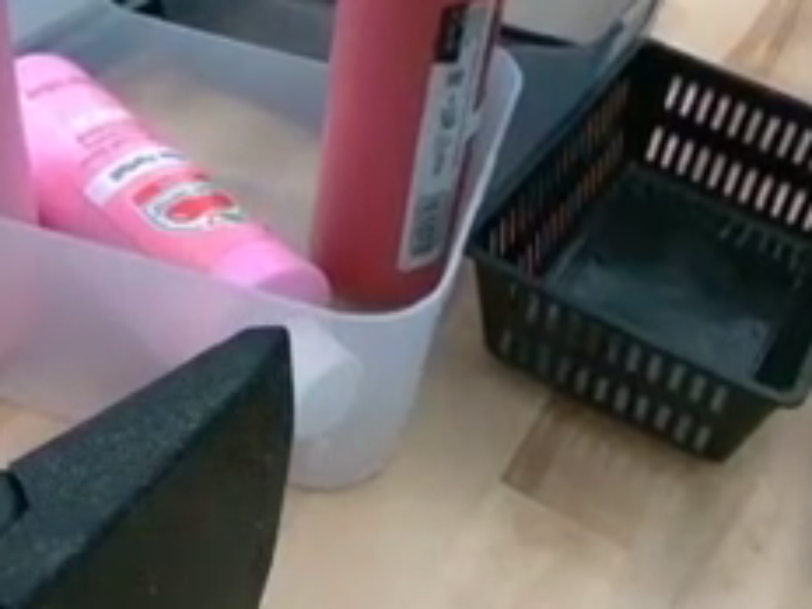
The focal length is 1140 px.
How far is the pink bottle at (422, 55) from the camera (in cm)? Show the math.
Real span ≈ 4.4 cm
Endpoints: (337, 38), (485, 68)
Span in pixels = √((485 - 337)² + (68 - 38)²) = 151 px
Depth = focal length × real span / span in pixels = 1140 × 4.4 / 151 = 33.2 cm
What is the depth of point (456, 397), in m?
0.365
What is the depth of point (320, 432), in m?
0.313
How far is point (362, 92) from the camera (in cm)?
33.5
